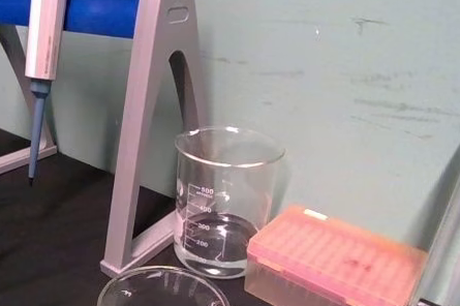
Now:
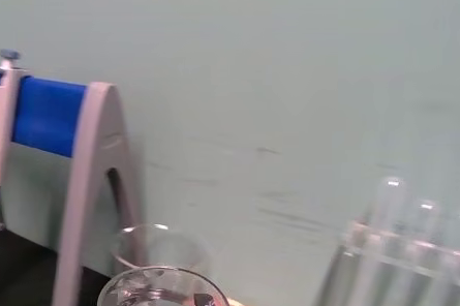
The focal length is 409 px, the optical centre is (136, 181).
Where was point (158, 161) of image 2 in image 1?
[230, 54]
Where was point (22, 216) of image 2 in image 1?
[76, 137]
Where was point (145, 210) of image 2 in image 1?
[212, 114]
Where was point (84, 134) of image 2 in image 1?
[147, 3]
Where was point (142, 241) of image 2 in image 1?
[208, 149]
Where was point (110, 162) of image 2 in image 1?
[176, 44]
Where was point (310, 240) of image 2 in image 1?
[422, 134]
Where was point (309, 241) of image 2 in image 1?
[421, 135]
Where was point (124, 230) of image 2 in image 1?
[190, 132]
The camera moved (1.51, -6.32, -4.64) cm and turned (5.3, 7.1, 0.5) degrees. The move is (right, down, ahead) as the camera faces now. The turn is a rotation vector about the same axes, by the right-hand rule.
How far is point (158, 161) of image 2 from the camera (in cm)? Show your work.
In image 1: (230, 54)
Lens distortion: small
Without the rotation = (230, 54) rotated by (-5.3, -7.1, -0.5) degrees = (175, 96)
Shift in y = 96 - 161 = -65 px
Pixels from centre = 96 - 181 = -85 px
Depth = (focal length * move down - pixels from centre * move ahead) / shift = (409 * (-6.32) - (-85) * (-4.64)) / (-65) = (-2584.88 - 394.4) / (-65) = -2979.28 / (-65) = 45.8 cm
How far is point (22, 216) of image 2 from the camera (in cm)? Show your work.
In image 1: (76, 137)
Lens distortion: small
Without the rotation = (76, 137) rotated by (-5.3, -7.1, -0.5) degrees = (23, 175)
Shift in y = 175 - 216 = -41 px
Pixels from centre = 175 - 181 = -6 px
Depth = (focal length * move down - pixels from centre * move ahead) / shift = (409 * (-6.32) - (-6) * (-4.64)) / (-41) = (-2584.88 - 27.84) / (-41) = -2612.72 / (-41) = 63.7 cm
